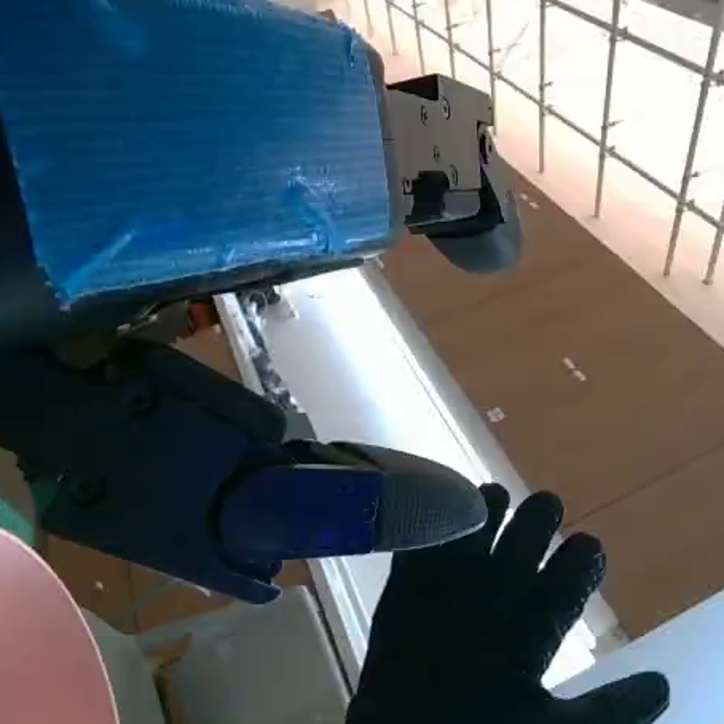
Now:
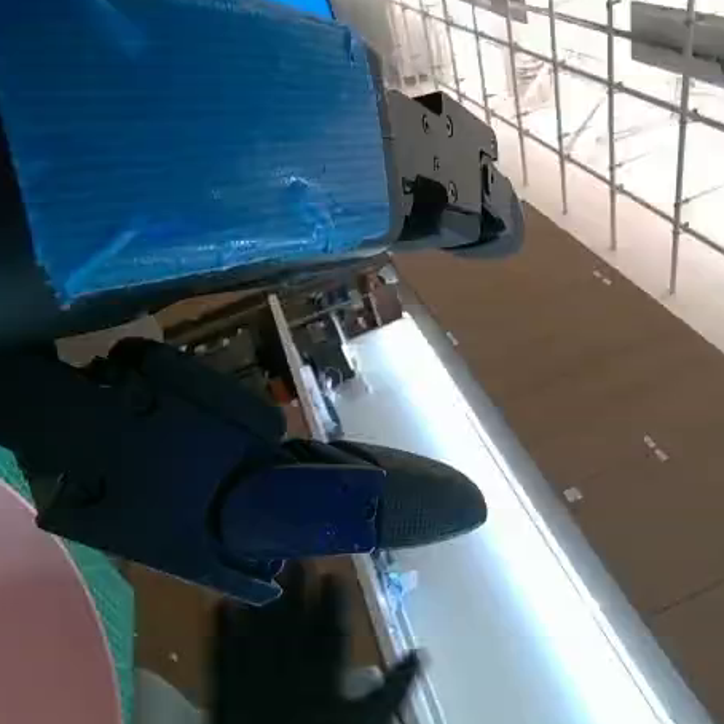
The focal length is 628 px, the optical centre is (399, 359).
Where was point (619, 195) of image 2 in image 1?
[548, 116]
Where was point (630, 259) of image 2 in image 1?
[557, 182]
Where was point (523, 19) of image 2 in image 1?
out of view
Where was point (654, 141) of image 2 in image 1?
[584, 59]
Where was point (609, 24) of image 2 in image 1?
out of view
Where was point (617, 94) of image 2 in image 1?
[549, 8]
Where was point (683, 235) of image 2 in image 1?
[609, 158]
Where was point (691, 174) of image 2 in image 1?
[617, 96]
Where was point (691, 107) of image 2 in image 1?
[621, 25]
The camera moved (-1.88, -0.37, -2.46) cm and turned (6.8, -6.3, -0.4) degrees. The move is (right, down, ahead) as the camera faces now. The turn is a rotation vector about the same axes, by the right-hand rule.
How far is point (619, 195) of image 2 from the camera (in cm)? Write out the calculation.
In image 1: (548, 116)
Lens distortion: small
With the camera's turn undone = (548, 116) rotated by (-6.8, 6.3, 0.4) degrees = (617, 193)
Disparity in x = 617 - 619 = -2 px, too small to triangulate
Depth by eye ~ 354.4 cm
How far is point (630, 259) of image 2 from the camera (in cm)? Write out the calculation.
In image 1: (557, 182)
Lens distortion: small
With the camera's turn undone = (557, 182) rotated by (-6.8, 6.3, 0.4) degrees = (629, 257)
Disparity in y = 257 - 259 = -2 px, too small to triangulate
Depth by eye ~ 341.0 cm
